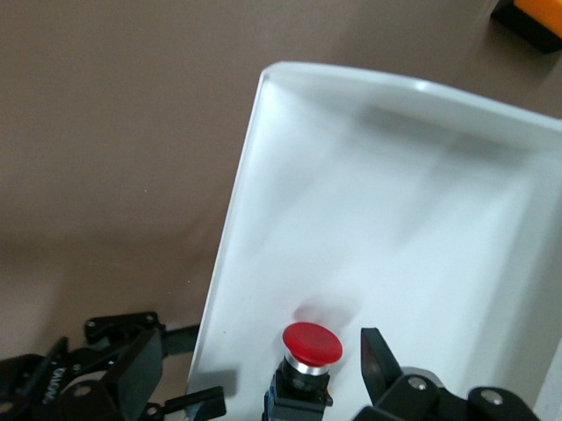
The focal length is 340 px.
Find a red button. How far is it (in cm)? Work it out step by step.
Pixel: (314, 346)
Endpoints: (284, 331), (339, 358)
Size in pixels = sqrt((339 - 284)^2 + (358 - 331)^2) = 61 px
Actual size ≈ 3.7 cm
Distance from the camera = focal length * actual size / size in pixels = 340 * 3.7 / 61 = 20.6 cm
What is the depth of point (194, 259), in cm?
37.3
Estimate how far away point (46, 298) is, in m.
0.372
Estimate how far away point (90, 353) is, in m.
0.290
